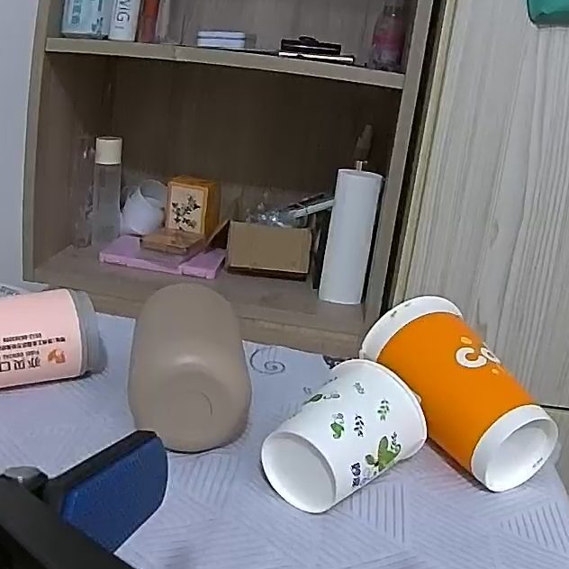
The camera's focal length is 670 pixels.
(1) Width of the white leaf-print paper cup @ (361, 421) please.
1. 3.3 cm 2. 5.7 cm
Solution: 2
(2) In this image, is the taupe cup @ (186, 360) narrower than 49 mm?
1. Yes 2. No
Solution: 2
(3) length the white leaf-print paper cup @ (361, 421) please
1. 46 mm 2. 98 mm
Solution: 2
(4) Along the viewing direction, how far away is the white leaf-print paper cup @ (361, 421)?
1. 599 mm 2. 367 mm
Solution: 2
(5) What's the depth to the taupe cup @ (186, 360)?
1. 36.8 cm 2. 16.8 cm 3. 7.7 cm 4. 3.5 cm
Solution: 1
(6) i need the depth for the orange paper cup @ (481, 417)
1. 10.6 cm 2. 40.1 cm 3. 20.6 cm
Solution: 2
